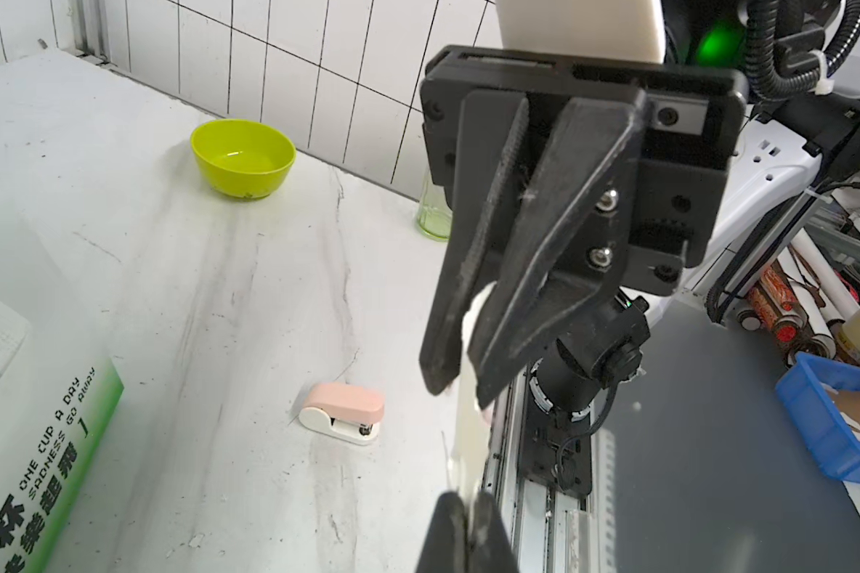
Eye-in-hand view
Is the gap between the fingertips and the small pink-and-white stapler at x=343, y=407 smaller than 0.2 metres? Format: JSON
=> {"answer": false}
